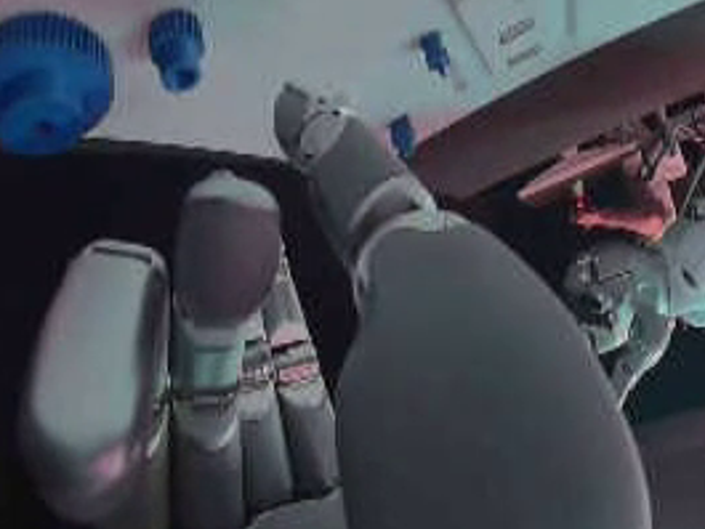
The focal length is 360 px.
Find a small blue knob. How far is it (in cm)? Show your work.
Location: (174, 49)
Edge pixels: (176, 9), (176, 91)
Apparent span = 91 − 9 = 82 px
Physical span ≈ 2.7 cm
Distance from the camera = focal length × physical span ÷ apparent span = 360 × 2.7 ÷ 82 = 11.9 cm
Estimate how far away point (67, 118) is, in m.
0.110
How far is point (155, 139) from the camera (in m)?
0.187
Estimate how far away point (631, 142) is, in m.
1.204
